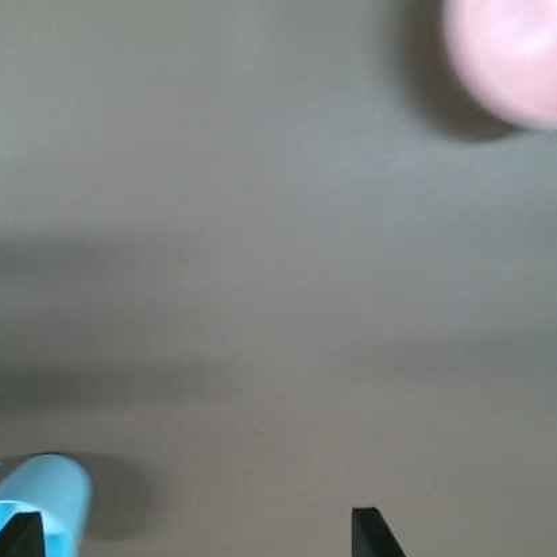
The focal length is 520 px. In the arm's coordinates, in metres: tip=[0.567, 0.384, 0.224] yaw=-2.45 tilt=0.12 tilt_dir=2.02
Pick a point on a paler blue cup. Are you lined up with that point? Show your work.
Paler blue cup: pixel (50, 484)
Spot straight below the gripper: (226, 335)
Error right in the image ≈ -0.119 m
Error up in the image ≈ -0.090 m
Image right, in the arm's axes = (cos(yaw), sin(yaw)) = (cos(-2.45), sin(-2.45)) = (-0.770, -0.638)
Image up, in the arm's axes = (-sin(yaw), cos(yaw)) = (0.638, -0.770)
Move = error right · image right + error up · image up = -0.119 · (-0.770, -0.638) + (-0.090) · (0.638, -0.770) = (0.034, 0.145) m
New position = tip + move = (0.567, 0.384) + (0.034, 0.145) = (0.601, 0.529) m
Length of the move = √(0.034² + 0.145²) = 0.149 m
Lined up (within 0.02 m)? 0.149 ≥ 0.02, so no
